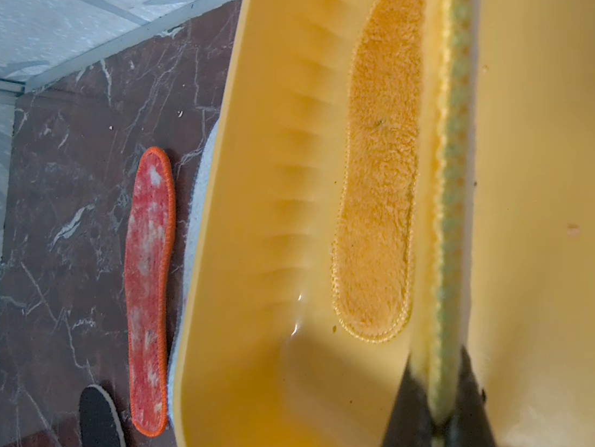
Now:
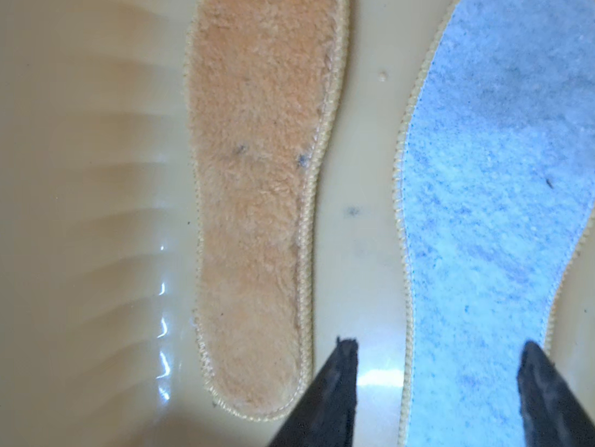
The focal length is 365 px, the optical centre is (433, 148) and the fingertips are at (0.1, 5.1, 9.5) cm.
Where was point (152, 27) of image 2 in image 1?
[333, 43]
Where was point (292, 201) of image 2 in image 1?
[412, 158]
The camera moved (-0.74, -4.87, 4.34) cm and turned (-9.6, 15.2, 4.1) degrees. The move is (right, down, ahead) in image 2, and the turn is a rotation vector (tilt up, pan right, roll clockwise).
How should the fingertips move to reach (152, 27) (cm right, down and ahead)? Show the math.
Same point in image 1: (333, 43)
Lens distortion: small
Corrected for the turn = (333, 43) rotated by (9.6, -15.2, -4.1) degrees = (194, -33)
Shift in y = -33 - 27 = -60 px
Pixels from centre = -33 - 148 = -181 px
Depth = (focal length · move down - pixels from centre · move ahead) / shift = (365 · (-4.87) - (-181) · 4.34) / (-60) = (-1777.55 - (-785.54)) / (-60) = -992.01 / (-60) = 16.5 cm
Right of the camera ≈ -12.7 cm
Down from the camera ≈ -5.1 cm
From the fingertips = (right, down, depth) - fingertips = (-12.7, -5.1, 16.5) - (0.1, 5.1, 9.5) = (-12.8, -10.2, 7.0) cm
Between the fingers? no
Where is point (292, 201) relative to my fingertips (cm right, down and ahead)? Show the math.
Same point in image 1: (412, 158)
Lens distortion: small
Corrected for the turn = (412, 158) rotated by (9.6, -15.2, -4.1) degrees = (309, 100)
Shift in y = 100 - 201 = -101 px
Pixels from centre = 100 - 148 = -48 px
Depth = (focal length · move down - pixels from centre · move ahead) / shift = (365 · (-4.87) - (-48) · 4.34) / (-101) = (-1777.55 - (-208.32)) / (-101) = -1569.23 / (-101) = 15.5 cm
Right of the camera ≈ -6.0 cm
Down from the camera ≈ 2.1 cm
From the fingertips = (right, down, depth) - fingertips = (-6.0, 2.1, 15.5) - (0.1, 5.1, 9.5) = (-6.1, -3.0, 6.0) cm
Between the fingers? no
